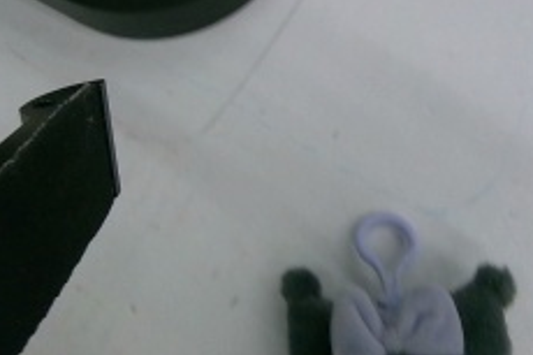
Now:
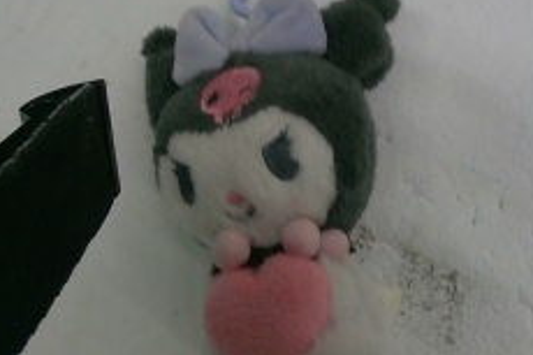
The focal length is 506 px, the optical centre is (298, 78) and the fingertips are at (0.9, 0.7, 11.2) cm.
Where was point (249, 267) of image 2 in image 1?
out of view
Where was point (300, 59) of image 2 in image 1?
out of view
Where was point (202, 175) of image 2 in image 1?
out of view
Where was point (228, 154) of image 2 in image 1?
out of view
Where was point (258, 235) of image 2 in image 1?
out of view
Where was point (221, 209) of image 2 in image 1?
out of view
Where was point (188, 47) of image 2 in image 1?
[350, 339]
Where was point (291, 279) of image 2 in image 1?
out of view
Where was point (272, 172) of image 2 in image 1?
out of view
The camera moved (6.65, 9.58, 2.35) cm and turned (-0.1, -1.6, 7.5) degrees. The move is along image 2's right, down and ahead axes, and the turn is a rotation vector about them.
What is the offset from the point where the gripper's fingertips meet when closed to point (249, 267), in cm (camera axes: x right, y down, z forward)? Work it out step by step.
In image 1: out of view, so can't triangulate
Estimated depth ≈ 12.1 cm
Right of the camera = (x - centre x) * depth / focal length = (249 - 298) * 12.1 / 506 = -1.2 cm
Down from the camera = (y - centre y) * depth / focal length = (267 - 78) * 12.1 / 506 = 4.5 cm
From the fingertips = (right, down, depth) - fingertips = (-1.2, 4.5, 12.1) - (0.9, 0.7, 11.2) = (-2.1, 3.8, 0.9) cm
Between the fingers? no
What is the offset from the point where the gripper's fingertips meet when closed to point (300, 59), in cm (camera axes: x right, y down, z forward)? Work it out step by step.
In image 1: out of view, so can't triangulate
Estimated depth ≈ 14.1 cm
Right of the camera = (x - centre x) * depth / focal length = (300 - 298) * 14.1 / 506 = 0.1 cm
Down from the camera = (y - centre y) * depth / focal length = (59 - 78) * 14.1 / 506 = -0.5 cm
From the fingertips = (right, down, depth) - fingertips = (0.1, -0.5, 14.1) - (0.9, 0.7, 11.2) = (-0.8, -1.2, 2.9) cm
Between the fingers? no
